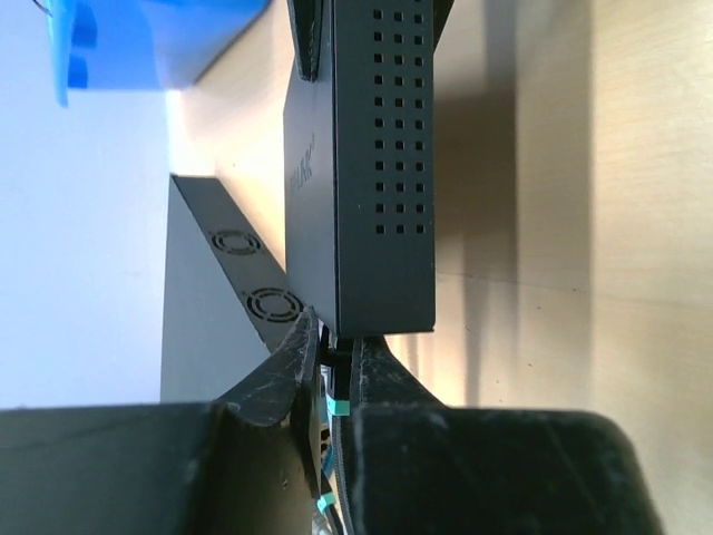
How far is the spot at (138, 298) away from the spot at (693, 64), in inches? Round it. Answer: about 24 inches
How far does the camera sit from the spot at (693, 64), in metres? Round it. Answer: about 0.11 metres
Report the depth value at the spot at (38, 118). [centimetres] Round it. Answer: about 50 centimetres
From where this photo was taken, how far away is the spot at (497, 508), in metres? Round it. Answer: about 0.03 metres
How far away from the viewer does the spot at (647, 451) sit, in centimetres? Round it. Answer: about 12 centimetres
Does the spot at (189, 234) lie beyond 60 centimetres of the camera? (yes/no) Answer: no
